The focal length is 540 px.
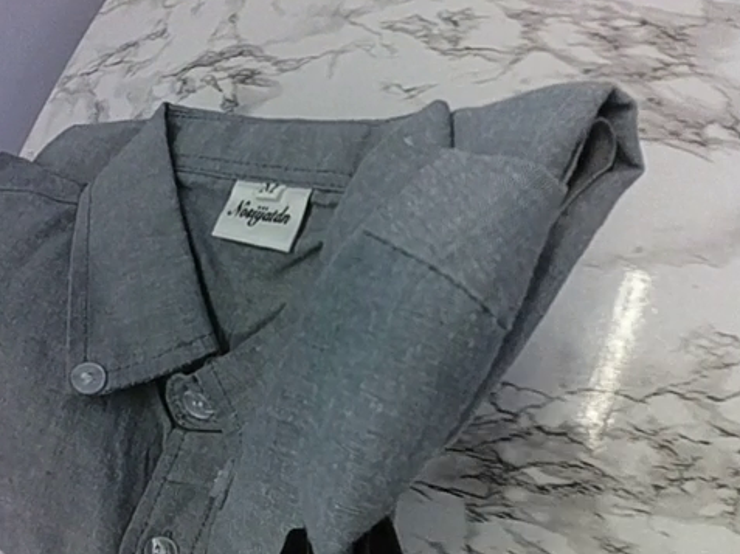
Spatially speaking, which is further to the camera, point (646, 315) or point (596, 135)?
point (646, 315)

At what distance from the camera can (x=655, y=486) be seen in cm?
20.6

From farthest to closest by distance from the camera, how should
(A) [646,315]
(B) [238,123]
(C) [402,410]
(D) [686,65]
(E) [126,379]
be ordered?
1. (D) [686,65]
2. (A) [646,315]
3. (B) [238,123]
4. (E) [126,379]
5. (C) [402,410]

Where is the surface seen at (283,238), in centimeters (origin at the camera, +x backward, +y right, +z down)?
(-17.3, -2.8, -1.3)

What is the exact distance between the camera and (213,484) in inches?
6.36

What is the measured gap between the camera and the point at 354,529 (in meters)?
0.073

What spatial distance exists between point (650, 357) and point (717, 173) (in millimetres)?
104

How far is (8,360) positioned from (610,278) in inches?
10.26

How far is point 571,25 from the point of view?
291mm

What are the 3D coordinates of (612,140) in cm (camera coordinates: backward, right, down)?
(-10.5, 5.3, -2.9)

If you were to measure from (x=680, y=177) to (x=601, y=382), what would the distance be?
0.370 ft

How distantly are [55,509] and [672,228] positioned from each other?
291 mm

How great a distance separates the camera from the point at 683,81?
0.837ft

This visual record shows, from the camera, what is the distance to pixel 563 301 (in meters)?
0.248

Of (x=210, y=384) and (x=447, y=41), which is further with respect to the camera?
(x=447, y=41)

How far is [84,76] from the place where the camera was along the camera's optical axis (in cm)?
48.6

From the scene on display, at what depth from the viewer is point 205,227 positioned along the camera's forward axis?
18.6 cm

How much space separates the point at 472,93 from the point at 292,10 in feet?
0.590

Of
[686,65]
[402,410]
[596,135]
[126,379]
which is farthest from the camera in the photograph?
[686,65]

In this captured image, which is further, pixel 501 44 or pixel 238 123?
pixel 501 44

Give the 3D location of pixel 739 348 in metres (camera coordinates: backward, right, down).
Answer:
(-0.209, 0.174, 0.032)

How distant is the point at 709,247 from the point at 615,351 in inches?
2.82

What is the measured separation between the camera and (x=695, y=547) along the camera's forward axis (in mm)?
190
